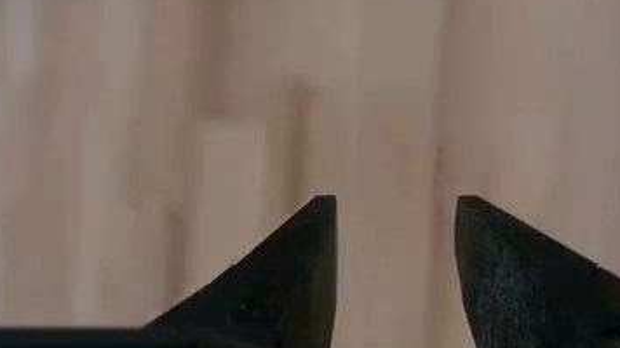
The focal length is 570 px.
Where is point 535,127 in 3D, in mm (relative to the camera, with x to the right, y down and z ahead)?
(125, -25, 302)

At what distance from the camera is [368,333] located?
32.4 cm

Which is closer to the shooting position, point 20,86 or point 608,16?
point 608,16

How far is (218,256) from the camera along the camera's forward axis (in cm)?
33.0

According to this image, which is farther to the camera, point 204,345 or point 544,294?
point 544,294

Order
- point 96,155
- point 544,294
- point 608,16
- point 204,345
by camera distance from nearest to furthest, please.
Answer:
point 204,345 < point 544,294 < point 608,16 < point 96,155

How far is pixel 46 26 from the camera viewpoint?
331mm

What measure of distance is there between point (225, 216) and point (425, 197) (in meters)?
0.114

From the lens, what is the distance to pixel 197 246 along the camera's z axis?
0.331 meters

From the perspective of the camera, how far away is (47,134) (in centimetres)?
33.6

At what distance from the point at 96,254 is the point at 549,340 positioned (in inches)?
12.25

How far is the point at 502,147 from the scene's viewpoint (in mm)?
305

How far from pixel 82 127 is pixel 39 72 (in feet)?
0.136

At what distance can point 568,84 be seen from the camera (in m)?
0.298

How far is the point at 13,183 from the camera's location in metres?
0.341

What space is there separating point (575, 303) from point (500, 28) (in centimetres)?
26.4

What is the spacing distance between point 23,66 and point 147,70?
0.073 metres

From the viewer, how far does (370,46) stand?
1.014ft

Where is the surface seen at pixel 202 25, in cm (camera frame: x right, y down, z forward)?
(-6.0, -8.5, 31.9)

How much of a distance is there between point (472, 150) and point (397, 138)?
0.042 metres

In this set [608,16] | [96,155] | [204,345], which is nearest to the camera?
[204,345]

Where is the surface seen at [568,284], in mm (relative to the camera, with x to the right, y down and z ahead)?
(32, 14, 69)

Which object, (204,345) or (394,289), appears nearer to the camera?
(204,345)
